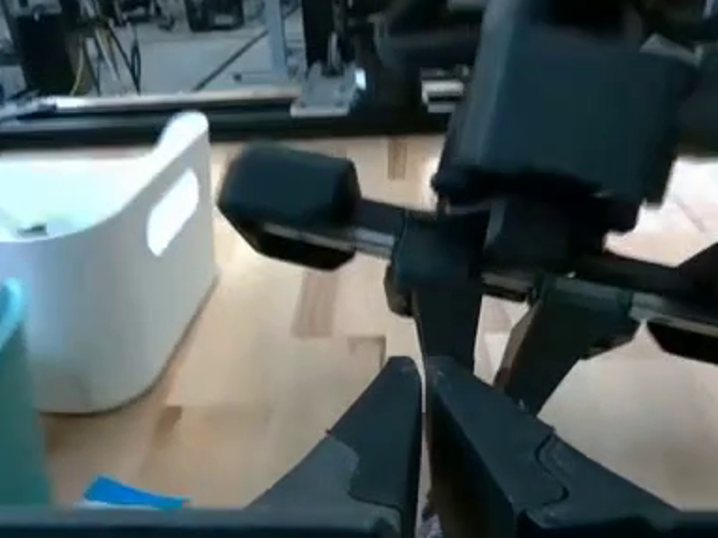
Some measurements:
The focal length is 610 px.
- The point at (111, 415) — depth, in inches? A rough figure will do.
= 9
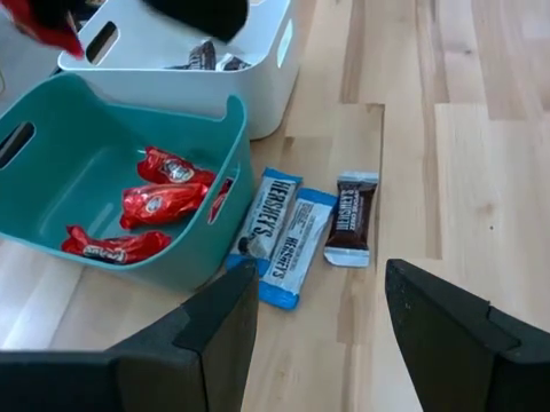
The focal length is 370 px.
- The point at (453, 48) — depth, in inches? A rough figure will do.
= 14
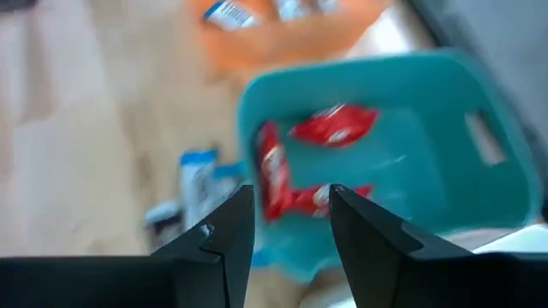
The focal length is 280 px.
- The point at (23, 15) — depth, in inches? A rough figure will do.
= 11
